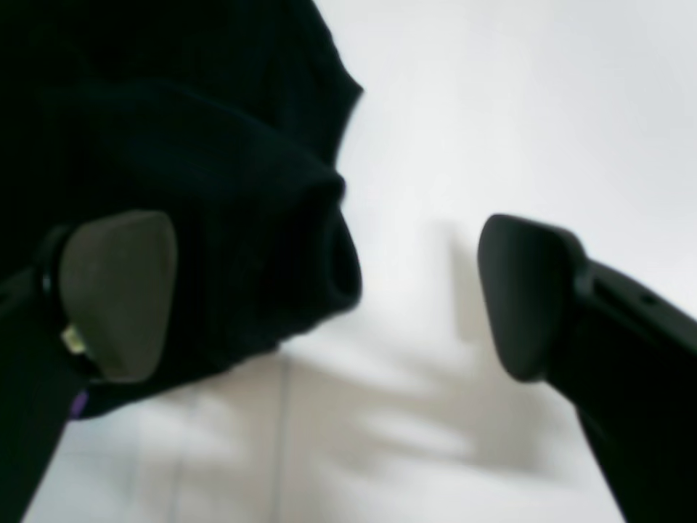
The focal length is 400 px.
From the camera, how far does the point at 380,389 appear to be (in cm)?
15.8

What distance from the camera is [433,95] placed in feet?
0.509

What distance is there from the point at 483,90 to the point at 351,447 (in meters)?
0.146

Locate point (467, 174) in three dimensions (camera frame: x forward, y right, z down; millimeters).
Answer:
(150, 43, -32)

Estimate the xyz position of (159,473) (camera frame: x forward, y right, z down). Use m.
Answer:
(0.197, -0.097, 0.109)

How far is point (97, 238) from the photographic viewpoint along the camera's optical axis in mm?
67

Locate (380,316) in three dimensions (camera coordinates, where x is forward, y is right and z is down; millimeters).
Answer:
(159, 12, 22)

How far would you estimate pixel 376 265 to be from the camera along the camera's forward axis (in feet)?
0.528

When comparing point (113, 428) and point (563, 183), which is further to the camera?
point (113, 428)

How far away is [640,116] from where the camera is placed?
0.431ft

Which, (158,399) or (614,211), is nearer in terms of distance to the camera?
(614,211)

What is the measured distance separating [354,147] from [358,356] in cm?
8.6

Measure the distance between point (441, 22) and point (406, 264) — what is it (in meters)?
0.093

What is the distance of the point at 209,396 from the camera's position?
0.188m

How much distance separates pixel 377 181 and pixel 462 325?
6.4cm

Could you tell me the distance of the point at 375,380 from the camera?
0.521 ft

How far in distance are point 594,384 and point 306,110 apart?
0.144 meters

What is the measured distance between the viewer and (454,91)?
0.153 metres

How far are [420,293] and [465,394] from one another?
0.130ft

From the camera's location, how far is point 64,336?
63 mm
